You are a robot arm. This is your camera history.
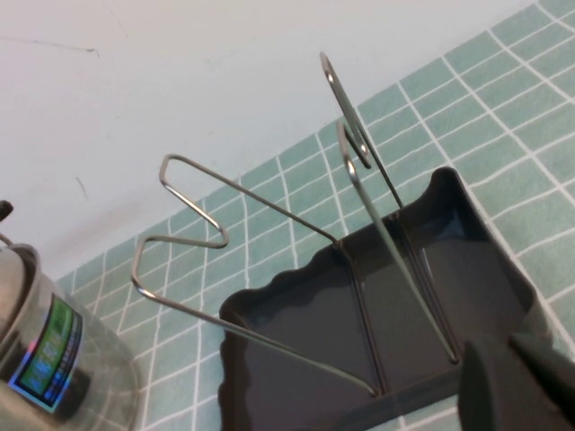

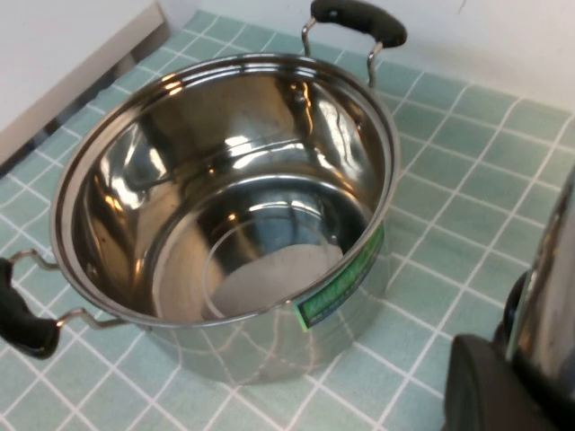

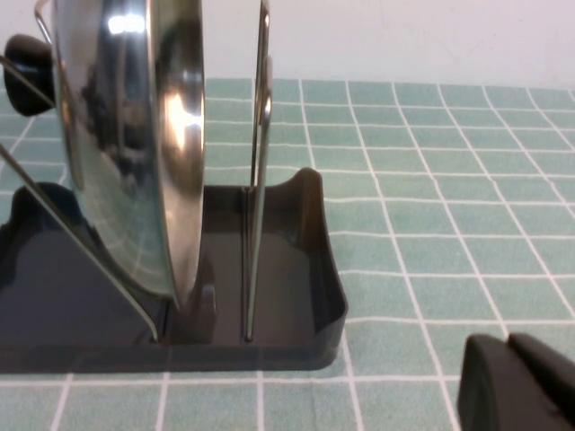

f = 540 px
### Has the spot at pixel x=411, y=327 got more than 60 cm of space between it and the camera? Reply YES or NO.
NO.

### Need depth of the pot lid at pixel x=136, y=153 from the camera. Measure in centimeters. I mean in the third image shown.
18.7

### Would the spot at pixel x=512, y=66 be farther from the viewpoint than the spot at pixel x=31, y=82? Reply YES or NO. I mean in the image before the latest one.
NO.

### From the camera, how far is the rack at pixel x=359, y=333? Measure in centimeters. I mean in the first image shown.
37.4

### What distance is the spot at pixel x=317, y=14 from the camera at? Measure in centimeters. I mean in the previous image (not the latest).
40.6

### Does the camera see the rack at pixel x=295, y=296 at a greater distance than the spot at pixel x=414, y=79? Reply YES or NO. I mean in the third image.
NO.

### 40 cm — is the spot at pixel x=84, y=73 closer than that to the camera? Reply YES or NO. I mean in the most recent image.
YES.

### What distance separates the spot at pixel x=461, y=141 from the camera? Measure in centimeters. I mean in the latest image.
50.7

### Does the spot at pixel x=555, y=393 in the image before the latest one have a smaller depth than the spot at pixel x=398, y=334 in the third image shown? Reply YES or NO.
YES.

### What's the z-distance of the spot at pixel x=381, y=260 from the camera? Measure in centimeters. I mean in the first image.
40.9

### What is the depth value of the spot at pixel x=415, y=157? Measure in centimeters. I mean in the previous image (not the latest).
50.5

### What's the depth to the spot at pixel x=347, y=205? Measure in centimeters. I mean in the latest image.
42.2

